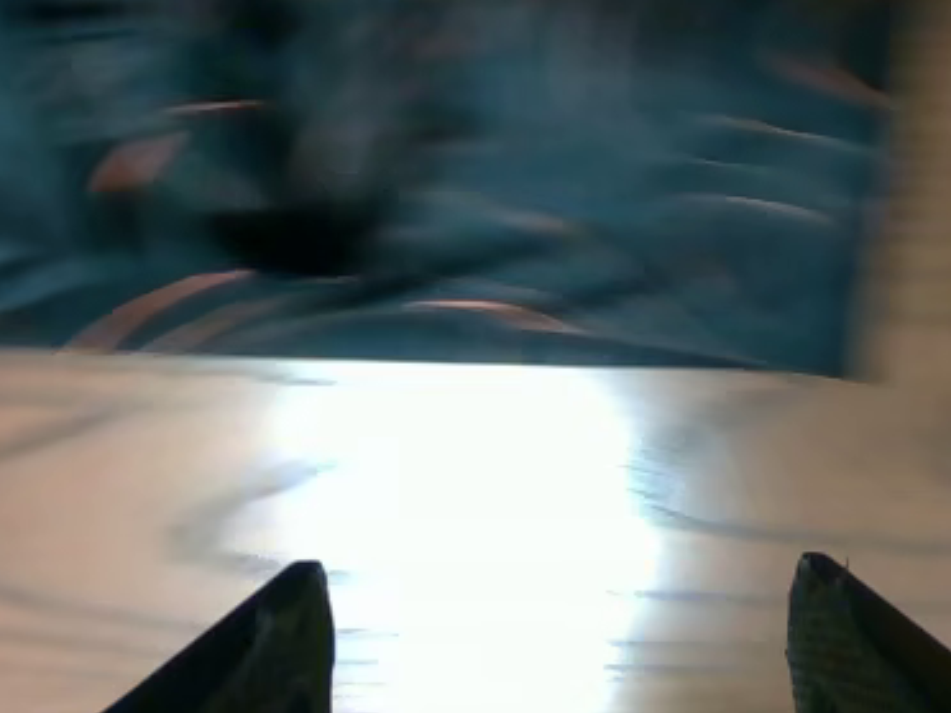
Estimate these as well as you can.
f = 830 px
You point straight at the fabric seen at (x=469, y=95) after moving 0.9 inches left and 1.4 inches up.
